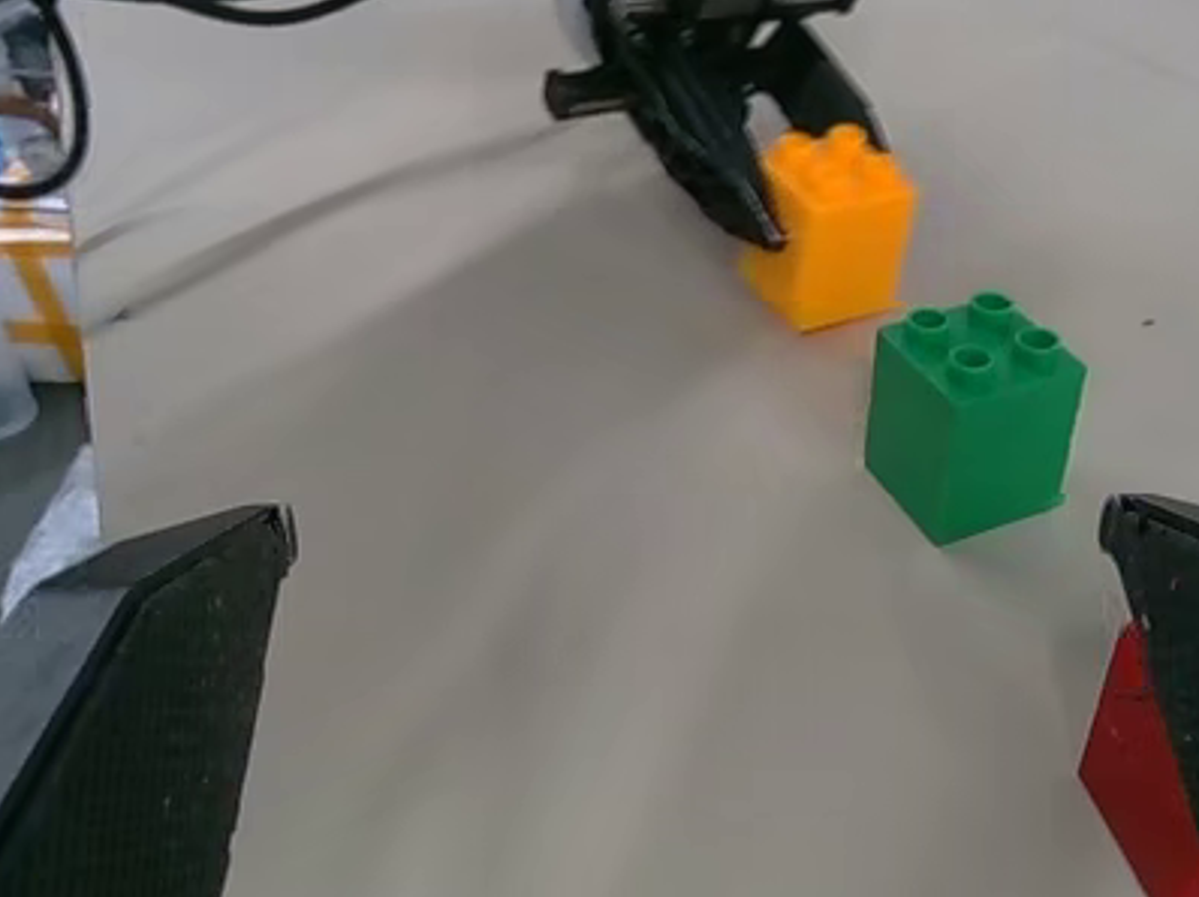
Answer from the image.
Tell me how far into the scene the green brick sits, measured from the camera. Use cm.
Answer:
23.9
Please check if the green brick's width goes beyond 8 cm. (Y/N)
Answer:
N
